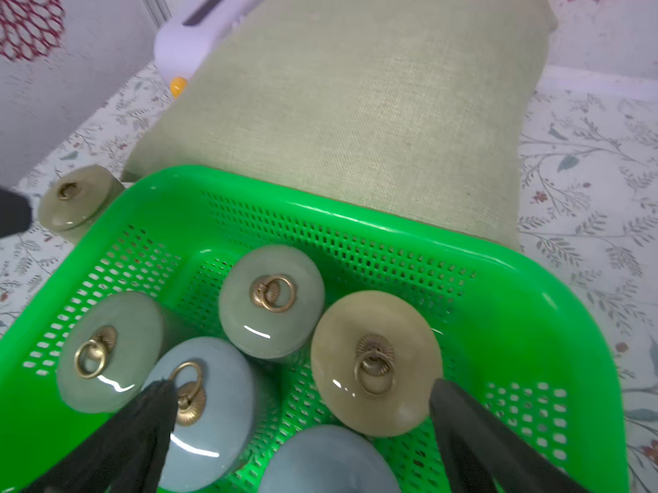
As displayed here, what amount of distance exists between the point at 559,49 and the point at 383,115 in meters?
0.359

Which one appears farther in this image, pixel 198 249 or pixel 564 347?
pixel 198 249

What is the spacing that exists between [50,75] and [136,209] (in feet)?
1.516

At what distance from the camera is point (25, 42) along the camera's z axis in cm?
40.7

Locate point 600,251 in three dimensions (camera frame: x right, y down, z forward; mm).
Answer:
(264, 4, 298)

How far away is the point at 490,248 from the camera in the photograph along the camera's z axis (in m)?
0.199

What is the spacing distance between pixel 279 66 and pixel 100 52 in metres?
0.523

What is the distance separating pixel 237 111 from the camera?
0.814 feet

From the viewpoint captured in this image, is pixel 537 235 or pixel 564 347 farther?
pixel 537 235

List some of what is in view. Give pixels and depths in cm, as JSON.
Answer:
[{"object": "basket", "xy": [552, 291], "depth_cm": 18.6}, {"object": "beige tea canister", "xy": [377, 363], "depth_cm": 16.3}]

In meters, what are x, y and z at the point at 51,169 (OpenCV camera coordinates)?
(-0.463, -0.120, 0.412)

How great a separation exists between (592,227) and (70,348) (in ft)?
1.569

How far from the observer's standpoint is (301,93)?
0.244 metres

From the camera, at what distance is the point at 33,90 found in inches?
17.05

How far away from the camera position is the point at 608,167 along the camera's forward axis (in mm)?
342

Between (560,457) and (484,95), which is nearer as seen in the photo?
(560,457)

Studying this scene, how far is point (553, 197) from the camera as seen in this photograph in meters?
0.329

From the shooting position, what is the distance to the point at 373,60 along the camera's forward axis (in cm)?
24.8
